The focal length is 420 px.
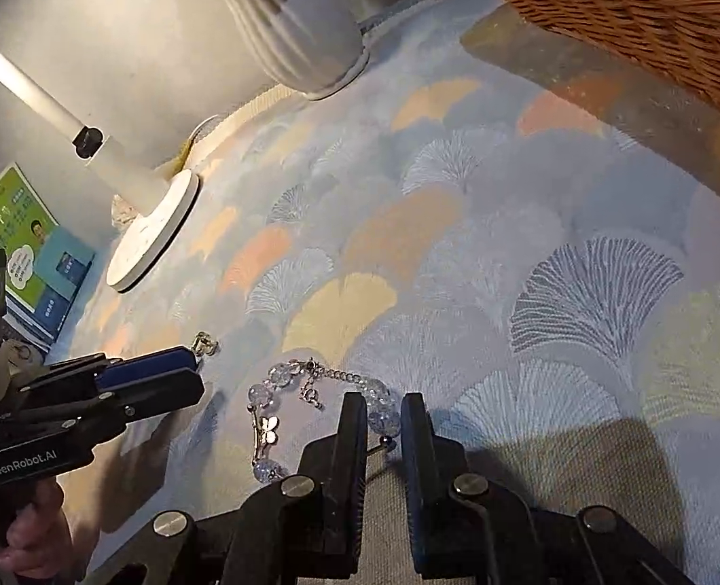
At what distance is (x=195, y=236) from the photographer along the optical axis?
0.342 m

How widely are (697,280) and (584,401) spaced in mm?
51

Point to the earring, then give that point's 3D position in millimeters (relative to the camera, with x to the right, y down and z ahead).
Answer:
(206, 346), at (-89, 31, 230)

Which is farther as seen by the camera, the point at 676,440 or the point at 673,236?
the point at 673,236

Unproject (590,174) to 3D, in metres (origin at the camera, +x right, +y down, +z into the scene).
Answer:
(0.086, -0.045, 0.136)

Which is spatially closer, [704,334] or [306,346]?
[704,334]

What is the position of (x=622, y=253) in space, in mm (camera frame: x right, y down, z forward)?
(82, -13, 113)

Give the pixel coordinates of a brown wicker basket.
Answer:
[691, 16]

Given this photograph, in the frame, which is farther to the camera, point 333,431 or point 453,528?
point 333,431

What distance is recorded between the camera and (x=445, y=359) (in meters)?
0.133

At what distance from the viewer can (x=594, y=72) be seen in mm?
165

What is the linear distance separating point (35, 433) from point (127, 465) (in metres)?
0.102

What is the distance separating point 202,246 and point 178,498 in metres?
0.200

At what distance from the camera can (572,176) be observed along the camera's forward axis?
141 millimetres

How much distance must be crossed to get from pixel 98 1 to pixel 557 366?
0.586m

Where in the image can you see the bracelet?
(274,384)

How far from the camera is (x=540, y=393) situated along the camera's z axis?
107 millimetres

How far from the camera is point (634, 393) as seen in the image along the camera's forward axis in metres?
0.090

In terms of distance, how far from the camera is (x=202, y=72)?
1.426ft

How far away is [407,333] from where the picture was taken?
149 mm
